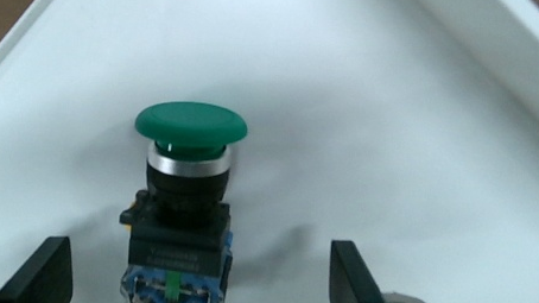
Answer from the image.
1. How much length does the round green cap have, in inches?
Around 1.7 in.
2. Estimate the distance from the camera to the round green cap. In inches, please.
Around 7.0 in.
